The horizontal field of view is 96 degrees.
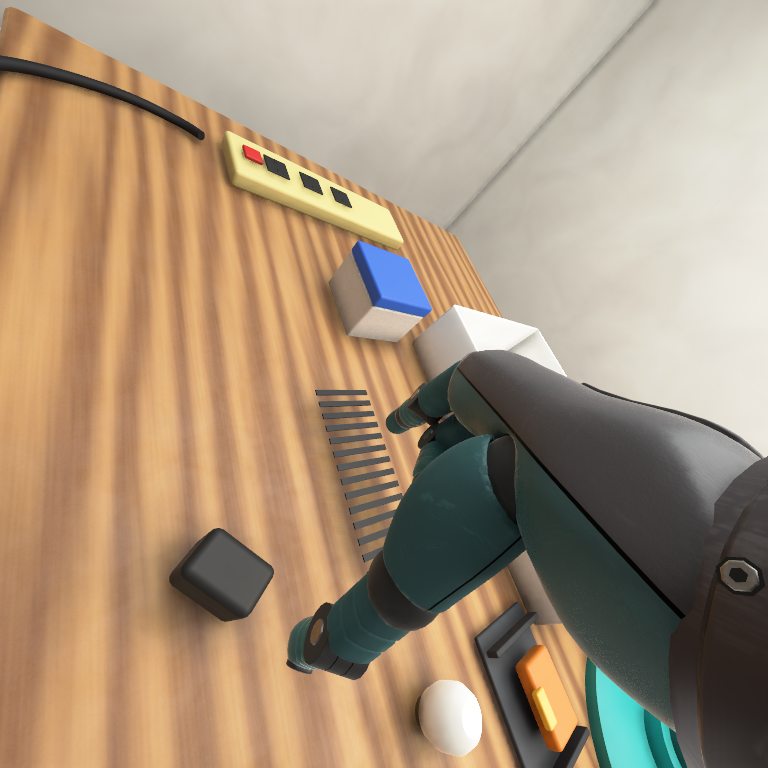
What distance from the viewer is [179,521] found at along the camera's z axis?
334mm

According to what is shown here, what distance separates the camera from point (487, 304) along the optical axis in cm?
116.1

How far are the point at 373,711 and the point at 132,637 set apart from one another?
0.24 meters

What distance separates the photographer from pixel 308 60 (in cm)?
136.9

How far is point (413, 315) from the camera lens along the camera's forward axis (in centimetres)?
64.3

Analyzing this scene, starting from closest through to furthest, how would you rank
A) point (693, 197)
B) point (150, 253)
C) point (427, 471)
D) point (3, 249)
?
point (427, 471)
point (3, 249)
point (150, 253)
point (693, 197)

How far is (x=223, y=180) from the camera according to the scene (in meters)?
0.64

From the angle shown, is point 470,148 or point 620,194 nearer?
point 620,194

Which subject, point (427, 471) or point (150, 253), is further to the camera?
point (150, 253)

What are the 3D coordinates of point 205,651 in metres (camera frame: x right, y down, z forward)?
(-0.155, 0.232, 0.299)

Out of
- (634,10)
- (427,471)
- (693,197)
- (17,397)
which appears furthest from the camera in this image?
(634,10)

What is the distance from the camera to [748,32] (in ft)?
4.49

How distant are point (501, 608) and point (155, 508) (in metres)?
0.50

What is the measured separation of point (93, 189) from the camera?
0.46m

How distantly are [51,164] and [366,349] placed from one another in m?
0.49

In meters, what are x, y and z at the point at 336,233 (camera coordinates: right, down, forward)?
(-0.109, -0.346, 0.792)

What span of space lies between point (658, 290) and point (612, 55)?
1.22m

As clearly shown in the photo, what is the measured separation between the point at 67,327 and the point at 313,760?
479mm

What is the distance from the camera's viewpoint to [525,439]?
7.4 centimetres

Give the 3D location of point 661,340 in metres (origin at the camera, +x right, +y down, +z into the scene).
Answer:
(1.251, -0.196, 1.552)

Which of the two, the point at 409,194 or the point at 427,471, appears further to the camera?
the point at 409,194

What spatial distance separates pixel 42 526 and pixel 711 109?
2381mm

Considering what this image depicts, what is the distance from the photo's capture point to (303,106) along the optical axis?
1502 mm
